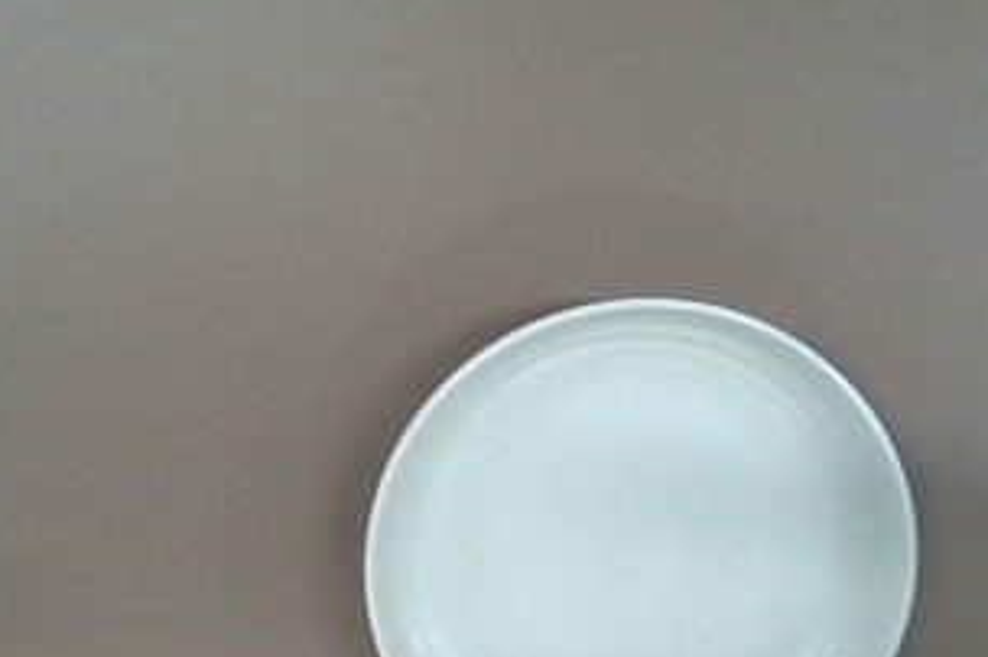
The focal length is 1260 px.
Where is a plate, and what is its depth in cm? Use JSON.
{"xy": [645, 515], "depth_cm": 47.0}
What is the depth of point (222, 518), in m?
0.481
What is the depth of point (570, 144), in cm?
44.2
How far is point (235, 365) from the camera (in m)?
0.466
